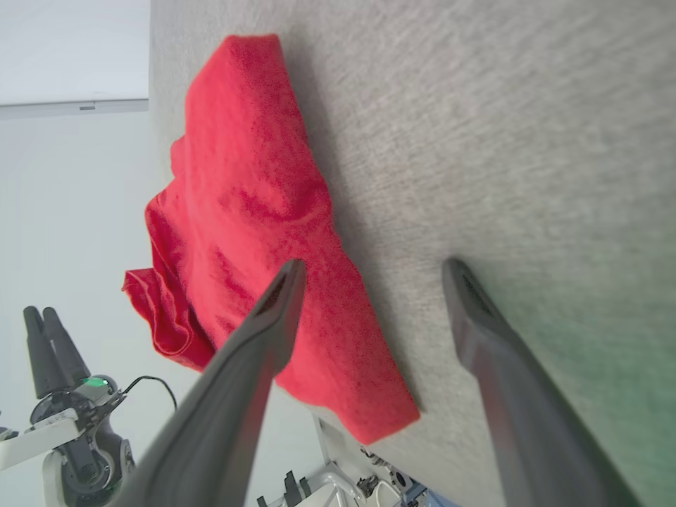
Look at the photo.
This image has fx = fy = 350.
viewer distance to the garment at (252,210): 14.1 cm.
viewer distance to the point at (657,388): 6.3 cm.
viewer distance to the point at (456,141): 8.4 cm.
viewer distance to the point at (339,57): 11.3 cm.
